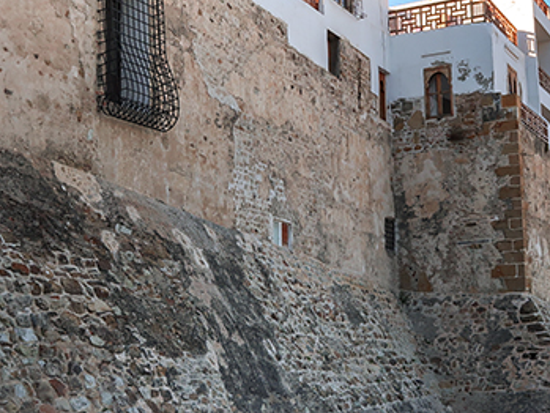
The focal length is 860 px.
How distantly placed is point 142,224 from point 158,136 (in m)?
1.69

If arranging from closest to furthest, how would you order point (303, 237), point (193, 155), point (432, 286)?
point (193, 155) → point (303, 237) → point (432, 286)

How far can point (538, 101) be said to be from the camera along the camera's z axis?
22299 mm

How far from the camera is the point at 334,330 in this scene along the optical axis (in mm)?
15630

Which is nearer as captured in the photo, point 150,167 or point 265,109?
point 150,167

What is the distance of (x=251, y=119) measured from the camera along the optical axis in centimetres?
1535

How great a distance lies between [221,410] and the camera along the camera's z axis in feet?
35.3

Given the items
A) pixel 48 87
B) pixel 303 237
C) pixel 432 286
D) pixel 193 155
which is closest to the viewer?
pixel 48 87

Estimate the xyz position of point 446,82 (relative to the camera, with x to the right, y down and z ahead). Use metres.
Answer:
(4.01, -2.87, 20.22)

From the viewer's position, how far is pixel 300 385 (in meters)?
13.2

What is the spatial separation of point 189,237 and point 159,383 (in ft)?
10.7

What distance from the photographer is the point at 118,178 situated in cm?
1218

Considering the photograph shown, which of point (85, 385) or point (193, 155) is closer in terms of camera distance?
point (85, 385)

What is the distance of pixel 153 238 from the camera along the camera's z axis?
39.2ft

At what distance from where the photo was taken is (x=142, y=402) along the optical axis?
9633 mm

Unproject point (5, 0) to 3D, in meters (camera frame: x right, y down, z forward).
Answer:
(-3.29, -2.50, 10.95)

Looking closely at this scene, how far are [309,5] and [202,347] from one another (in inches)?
357

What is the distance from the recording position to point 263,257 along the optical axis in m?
14.8

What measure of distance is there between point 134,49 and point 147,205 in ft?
7.42

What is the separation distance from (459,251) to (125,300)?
10544 mm

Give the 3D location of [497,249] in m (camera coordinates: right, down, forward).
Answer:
(4.90, 0.95, 18.82)

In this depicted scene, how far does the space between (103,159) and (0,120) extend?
1.71 meters

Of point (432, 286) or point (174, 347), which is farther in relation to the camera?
point (432, 286)
